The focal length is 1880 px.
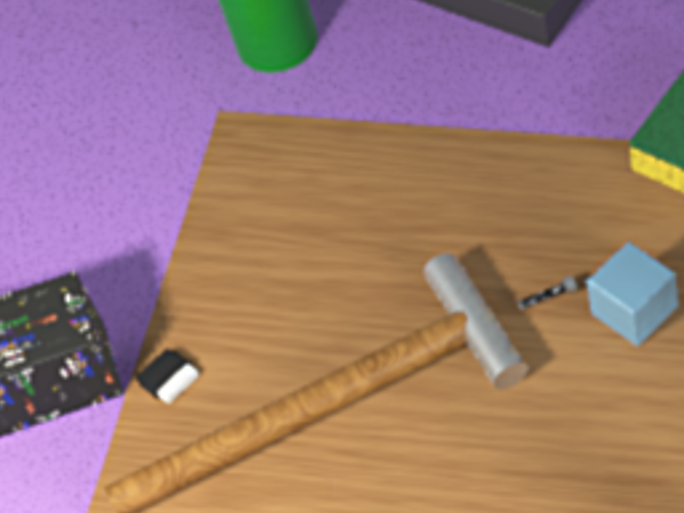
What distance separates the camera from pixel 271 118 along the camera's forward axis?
1503 mm

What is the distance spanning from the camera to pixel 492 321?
1.326m

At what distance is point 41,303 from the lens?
53.21 inches

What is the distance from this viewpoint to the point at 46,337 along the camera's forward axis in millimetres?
1333

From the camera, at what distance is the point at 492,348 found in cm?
131.0

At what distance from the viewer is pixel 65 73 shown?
1.571 meters

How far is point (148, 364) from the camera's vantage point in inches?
54.23
